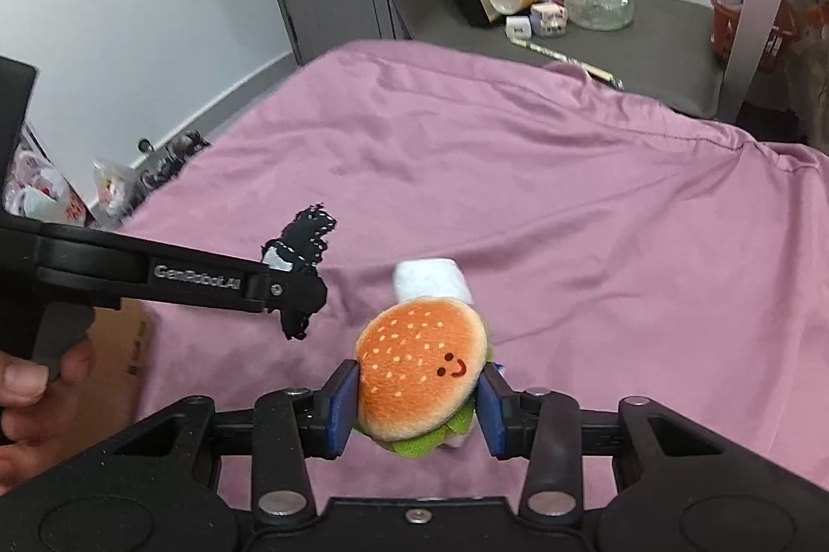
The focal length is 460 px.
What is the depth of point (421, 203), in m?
0.36
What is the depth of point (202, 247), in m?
0.38
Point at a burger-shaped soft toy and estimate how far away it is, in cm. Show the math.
Position in the image: (424, 353)
Edge pixels: (421, 297), (425, 453)
Apparent size = sqrt((425 - 421)**2 + (453 - 297)**2) = 156 px
Real size ~ 5.1 cm
Distance from the camera = focal length * real size / apparent size = 460 * 5.1 / 156 = 15.0 cm
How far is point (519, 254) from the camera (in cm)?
31.6
